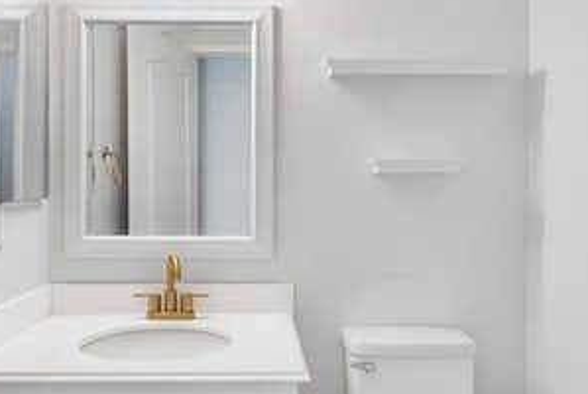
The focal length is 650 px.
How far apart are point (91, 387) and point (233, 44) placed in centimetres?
116

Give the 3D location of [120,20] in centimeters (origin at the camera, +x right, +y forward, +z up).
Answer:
(-56, 205, 57)

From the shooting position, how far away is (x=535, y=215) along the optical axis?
6.95 feet

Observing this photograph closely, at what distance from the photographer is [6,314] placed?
168 cm

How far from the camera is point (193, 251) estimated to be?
2111mm

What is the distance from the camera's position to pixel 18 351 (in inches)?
63.4

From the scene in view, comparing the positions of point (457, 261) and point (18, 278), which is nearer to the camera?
point (18, 278)

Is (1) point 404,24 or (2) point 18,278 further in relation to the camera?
(1) point 404,24

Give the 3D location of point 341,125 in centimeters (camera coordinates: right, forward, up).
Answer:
(15, 213, 24)

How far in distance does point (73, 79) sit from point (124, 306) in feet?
2.49

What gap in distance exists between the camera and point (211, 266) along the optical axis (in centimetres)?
212

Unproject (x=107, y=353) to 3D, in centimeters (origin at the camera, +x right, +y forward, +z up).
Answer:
(-56, 189, -46)

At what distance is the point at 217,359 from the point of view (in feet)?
5.25

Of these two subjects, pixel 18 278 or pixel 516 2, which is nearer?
pixel 18 278

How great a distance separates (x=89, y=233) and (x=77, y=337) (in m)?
0.42

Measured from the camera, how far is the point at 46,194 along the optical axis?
1978mm

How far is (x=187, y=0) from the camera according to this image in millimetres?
2081

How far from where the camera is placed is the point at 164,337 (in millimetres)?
1961

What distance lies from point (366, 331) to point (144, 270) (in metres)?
0.74

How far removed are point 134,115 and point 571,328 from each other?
146 centimetres

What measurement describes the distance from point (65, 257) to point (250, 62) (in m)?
0.88
